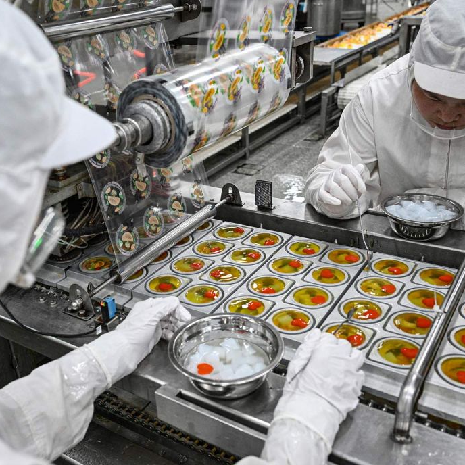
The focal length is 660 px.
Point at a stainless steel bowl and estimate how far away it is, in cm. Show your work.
Location: (224, 332)
Edge pixels: (167, 353), (283, 347)
Span in pixels = sqrt((283 - 167)^2 + (353 - 347)^2) = 116 px
Real span: about 20.8 cm
Depth = focal length * real span / span in pixels = 660 * 20.8 / 116 = 118.3 cm
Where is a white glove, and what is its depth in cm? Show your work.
Location: (315, 399)
Edge pixels: (287, 461), (339, 338)
Span in pixels = sqrt((339 - 287)^2 + (461 - 338)^2) = 134 px
Real span: about 20.5 cm
Depth = focal length * real span / span in pixels = 660 * 20.5 / 134 = 101.0 cm
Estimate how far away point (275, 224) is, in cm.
166.6
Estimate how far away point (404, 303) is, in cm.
131.7
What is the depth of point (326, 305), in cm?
132.6
